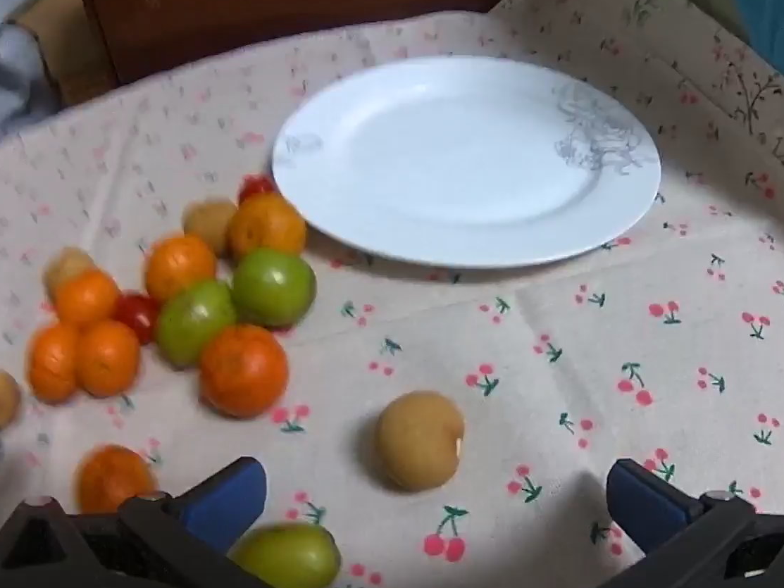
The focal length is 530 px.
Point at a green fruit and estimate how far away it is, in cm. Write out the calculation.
Pixel: (272, 284)
Edge pixels: (233, 278), (314, 299)
Size in pixels = sqrt((314 - 233)^2 + (299 - 278)^2) = 84 px
Actual size: about 3.1 cm
Depth = focal length * actual size / size in pixels = 530 * 3.1 / 84 = 19.6 cm
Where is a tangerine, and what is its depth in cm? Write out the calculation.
Pixel: (245, 370)
Edge pixels: (244, 324), (244, 417)
Size in pixels = 417 - 324 = 93 px
Actual size: about 3.0 cm
Depth = focal length * actual size / size in pixels = 530 * 3.0 / 93 = 17.1 cm
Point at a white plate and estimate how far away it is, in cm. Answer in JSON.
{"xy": [484, 163], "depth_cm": 25.6}
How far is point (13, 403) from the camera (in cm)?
16.2
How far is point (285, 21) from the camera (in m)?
0.393
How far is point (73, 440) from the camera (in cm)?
15.9
